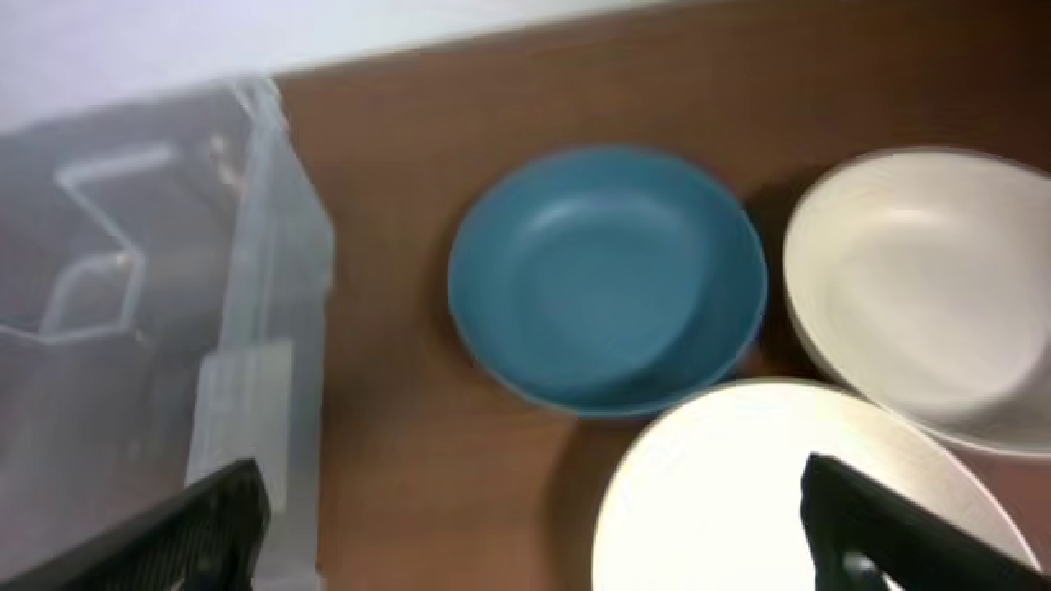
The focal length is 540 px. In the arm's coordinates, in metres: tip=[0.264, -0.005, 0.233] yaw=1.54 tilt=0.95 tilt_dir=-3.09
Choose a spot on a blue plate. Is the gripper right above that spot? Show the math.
Blue plate: at (608, 271)
Where the gripper would land: (571, 560)
Gap right in the image ≈ 0.035 m
Gap up in the image ≈ 0.189 m
Image right, in the arm's axes = (cos(yaw), sin(yaw)) = (cos(1.54), sin(1.54)) = (0.031, 1.000)
Image up, in the arm's axes = (-sin(yaw), cos(yaw)) = (-1.000, 0.031)
Move = gap right × image right + gap up × image up = 0.035 × (0.031, 1.000) + 0.189 × (-1.000, 0.031) = (-0.188, 0.041) m
Goal = tip + move = (0.264, -0.005) + (-0.188, 0.041) = (0.076, 0.036) m
Distance to move = √((-0.188)² + 0.041²) = 0.192 m
Lined up (within 0.02 m)? 0.192 ≥ 0.02, so no
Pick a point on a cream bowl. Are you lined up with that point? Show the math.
Cream bowl: at (920, 286)
Where the gripper would land: (571, 560)
Gap right in the image ≈ 0.242 m
Gap up in the image ≈ 0.165 m
Image right, in the arm's axes = (cos(yaw), sin(yaw)) = (cos(1.54), sin(1.54)) = (0.031, 1.000)
Image up, in the arm's axes = (-sin(yaw), cos(yaw)) = (-1.000, 0.031)
Move = gap right × image right + gap up × image up = 0.242 × (0.031, 1.000) + 0.165 × (-1.000, 0.031) = (-0.157, 0.247) m
Goal = tip + move = (0.264, -0.005) + (-0.157, 0.247) = (0.107, 0.242) m
Distance to move = √((-0.157)² + 0.247²) = 0.293 m
Lined up (within 0.02 m)? 0.293 ≥ 0.02, so no
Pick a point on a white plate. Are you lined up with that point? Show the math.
White plate: at (739, 494)
Where the gripper would land: (571, 560)
Gap right in the image ≈ 0.099 m
Gap up in the image ≈ 0.033 m
Image right, in the arm's axes = (cos(yaw), sin(yaw)) = (cos(1.54), sin(1.54)) = (0.031, 1.000)
Image up, in the arm's axes = (-sin(yaw), cos(yaw)) = (-1.000, 0.031)
Move = gap right × image right + gap up × image up = 0.099 × (0.031, 1.000) + 0.033 × (-1.000, 0.031) = (-0.030, 0.100) m
Goal = tip + move = (0.264, -0.005) + (-0.030, 0.100) = (0.234, 0.095) m
Distance to move = √((-0.030)² + 0.100²) = 0.104 m
Lined up (within 0.02 m)? 0.104 ≥ 0.02, so no
